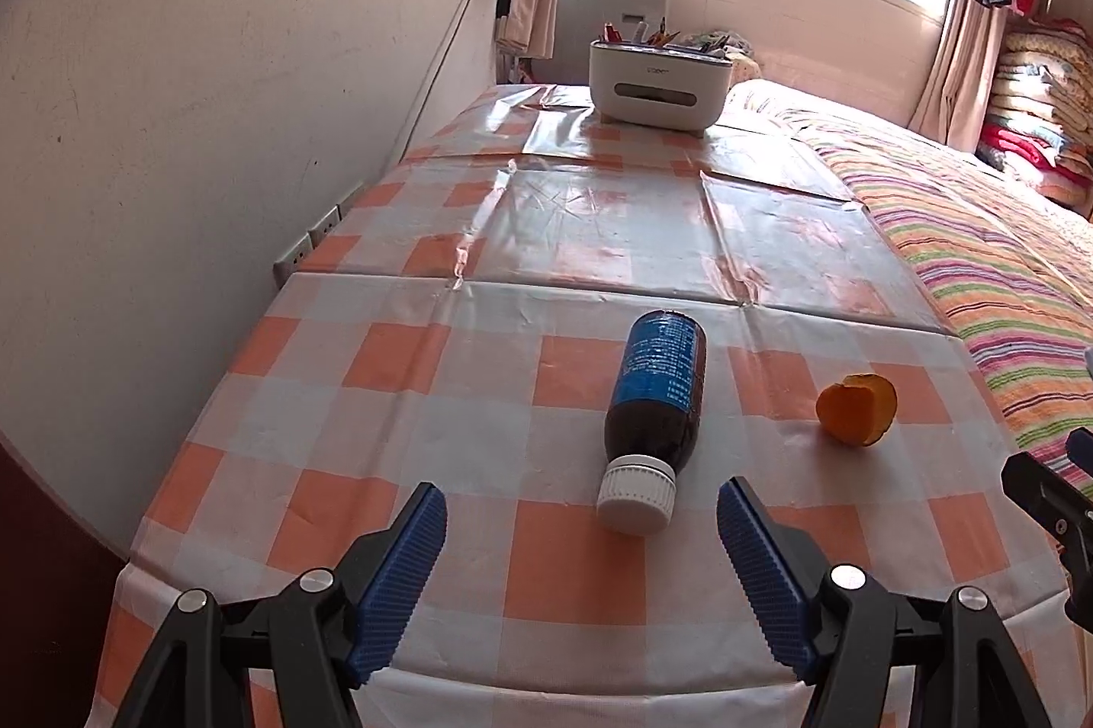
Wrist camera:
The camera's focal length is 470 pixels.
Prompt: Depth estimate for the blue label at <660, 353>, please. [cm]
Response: 21.9 cm

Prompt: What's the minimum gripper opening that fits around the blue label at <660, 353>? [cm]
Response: 3.5 cm

